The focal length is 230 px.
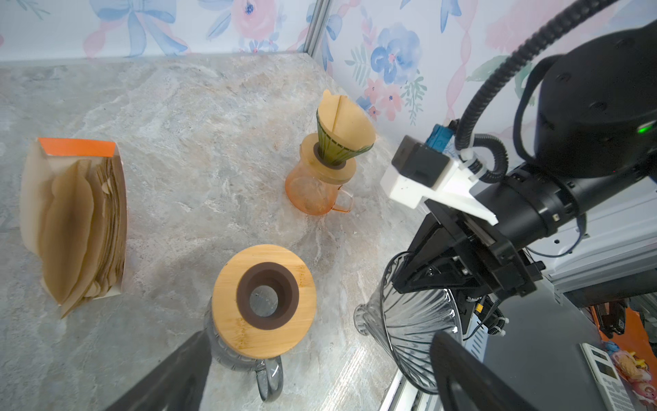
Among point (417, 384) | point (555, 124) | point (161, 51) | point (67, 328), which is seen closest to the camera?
point (555, 124)

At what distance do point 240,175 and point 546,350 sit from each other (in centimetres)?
72.1

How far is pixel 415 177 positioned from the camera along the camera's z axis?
0.177m

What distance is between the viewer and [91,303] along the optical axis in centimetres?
25.2

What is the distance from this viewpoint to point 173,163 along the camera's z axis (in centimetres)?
37.8

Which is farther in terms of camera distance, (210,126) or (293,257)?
(210,126)

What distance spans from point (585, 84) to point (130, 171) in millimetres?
497

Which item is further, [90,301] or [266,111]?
[266,111]

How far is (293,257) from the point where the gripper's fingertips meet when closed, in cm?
16.6

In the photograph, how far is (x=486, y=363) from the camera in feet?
1.359

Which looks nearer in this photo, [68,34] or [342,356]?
[342,356]

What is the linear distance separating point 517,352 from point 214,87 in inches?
32.21

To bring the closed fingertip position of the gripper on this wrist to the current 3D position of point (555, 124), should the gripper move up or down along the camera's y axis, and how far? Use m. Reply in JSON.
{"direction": "up", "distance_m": 0.104}

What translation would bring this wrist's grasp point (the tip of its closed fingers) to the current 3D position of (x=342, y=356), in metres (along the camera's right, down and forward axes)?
(0.028, 0.144, 0.235)

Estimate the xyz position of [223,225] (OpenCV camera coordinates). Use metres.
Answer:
(-0.155, 0.022, 0.358)

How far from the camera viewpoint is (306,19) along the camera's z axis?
745mm

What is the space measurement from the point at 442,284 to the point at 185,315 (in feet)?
0.972

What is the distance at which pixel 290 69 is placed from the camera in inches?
26.87

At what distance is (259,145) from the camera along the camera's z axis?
18.77 inches

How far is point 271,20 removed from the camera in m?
0.660

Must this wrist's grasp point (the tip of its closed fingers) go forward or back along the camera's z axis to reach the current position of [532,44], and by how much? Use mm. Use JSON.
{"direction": "forward", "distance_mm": 24}

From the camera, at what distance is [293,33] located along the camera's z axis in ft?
2.434

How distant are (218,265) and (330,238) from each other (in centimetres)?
19.1

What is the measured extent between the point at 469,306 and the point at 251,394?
0.428 meters

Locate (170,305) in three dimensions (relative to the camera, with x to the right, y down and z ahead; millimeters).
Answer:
(-186, 108, 280)

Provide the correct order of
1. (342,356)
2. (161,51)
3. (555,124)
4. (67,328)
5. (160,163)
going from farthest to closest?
(161,51) > (160,163) > (342,356) > (67,328) > (555,124)

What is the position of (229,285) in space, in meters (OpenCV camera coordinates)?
(-0.087, 0.065, 0.216)
